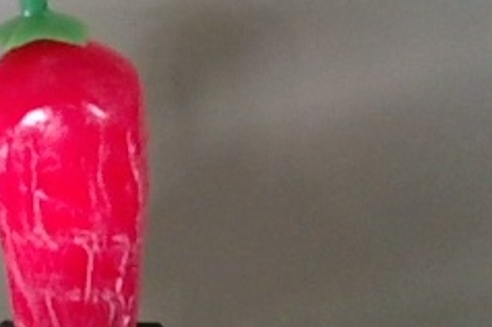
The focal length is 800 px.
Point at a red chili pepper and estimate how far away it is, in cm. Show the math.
Position in the image: (60, 108)
Endpoints: (1, 239), (141, 229)
Apparent size = sqrt((141 - 1)**2 + (239 - 229)**2) = 140 px
True size ~ 2.2 cm
Distance = focal length * true size / apparent size = 800 * 2.2 / 140 = 12.6 cm
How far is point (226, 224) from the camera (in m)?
0.23
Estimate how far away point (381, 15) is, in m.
0.21
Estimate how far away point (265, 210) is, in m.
0.23
